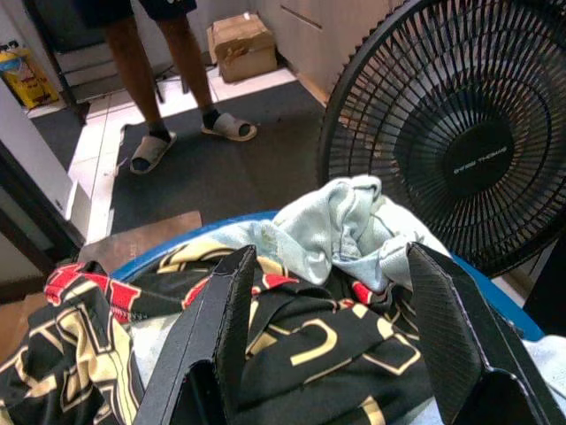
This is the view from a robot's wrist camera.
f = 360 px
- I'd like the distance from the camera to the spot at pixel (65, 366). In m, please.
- Roughly 0.176 m.
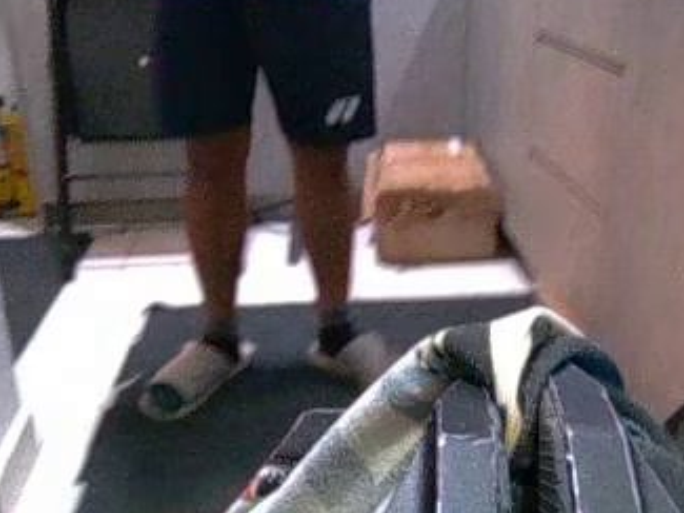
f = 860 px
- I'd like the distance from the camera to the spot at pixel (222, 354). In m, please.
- Roughly 1.493 m.
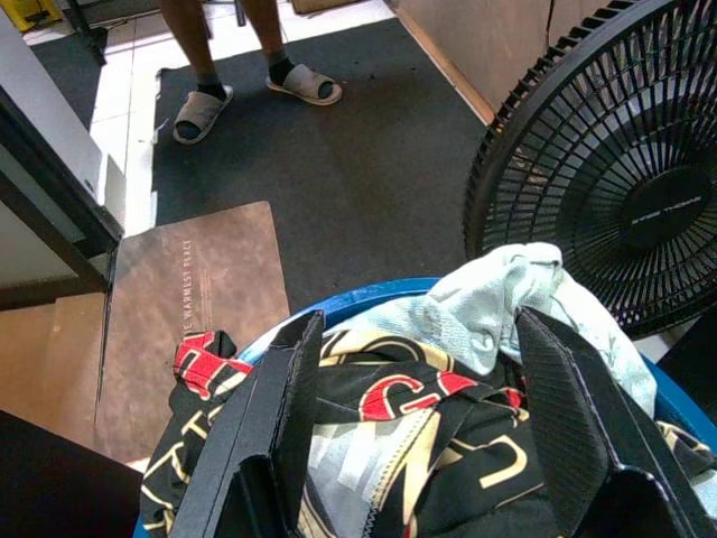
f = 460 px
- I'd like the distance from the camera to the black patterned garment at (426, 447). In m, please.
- Roughly 0.208 m.
